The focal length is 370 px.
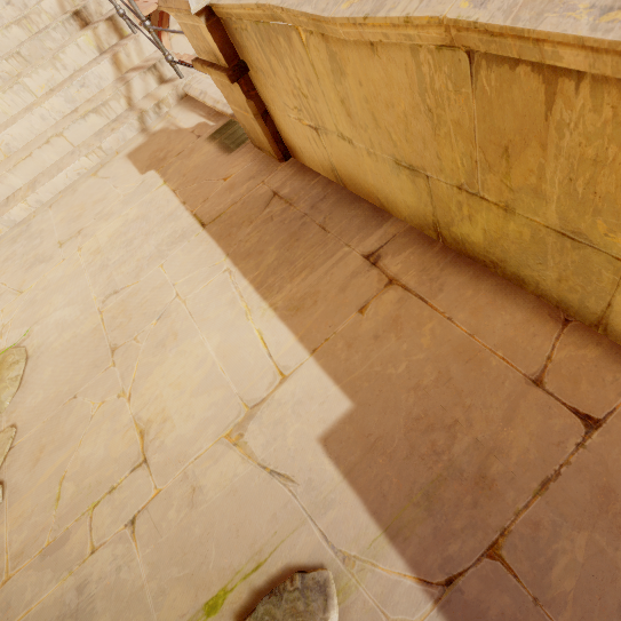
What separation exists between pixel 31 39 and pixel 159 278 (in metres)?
4.85

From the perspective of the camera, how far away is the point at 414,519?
1.35 meters

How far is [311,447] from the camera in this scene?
1646 mm

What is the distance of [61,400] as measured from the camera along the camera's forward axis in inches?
98.1

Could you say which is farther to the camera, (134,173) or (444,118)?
(134,173)

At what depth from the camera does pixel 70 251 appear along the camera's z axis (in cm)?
357

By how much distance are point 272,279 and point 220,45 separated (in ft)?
4.89

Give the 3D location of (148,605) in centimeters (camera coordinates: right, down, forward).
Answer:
(-66, 121, 159)

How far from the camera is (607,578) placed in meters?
1.07

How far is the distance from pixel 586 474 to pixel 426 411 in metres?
0.57

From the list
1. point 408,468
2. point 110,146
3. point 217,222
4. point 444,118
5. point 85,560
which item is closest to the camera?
point 444,118

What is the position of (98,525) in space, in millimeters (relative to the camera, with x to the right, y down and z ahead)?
(-1022, 1042, 1890)

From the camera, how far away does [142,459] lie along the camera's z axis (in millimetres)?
1989

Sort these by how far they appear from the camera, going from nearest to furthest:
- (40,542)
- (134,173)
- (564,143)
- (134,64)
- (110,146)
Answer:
(564,143)
(40,542)
(134,173)
(110,146)
(134,64)

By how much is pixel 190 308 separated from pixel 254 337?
61 cm

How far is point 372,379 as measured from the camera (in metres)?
1.69

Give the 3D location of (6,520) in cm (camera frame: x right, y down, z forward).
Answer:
(-165, 114, 215)

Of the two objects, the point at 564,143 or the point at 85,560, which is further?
the point at 85,560

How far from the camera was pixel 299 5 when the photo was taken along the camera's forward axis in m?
1.43

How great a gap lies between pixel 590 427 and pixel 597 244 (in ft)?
2.14

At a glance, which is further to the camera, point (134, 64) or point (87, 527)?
point (134, 64)

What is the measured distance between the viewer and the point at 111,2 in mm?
4774

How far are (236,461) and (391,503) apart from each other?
2.45ft
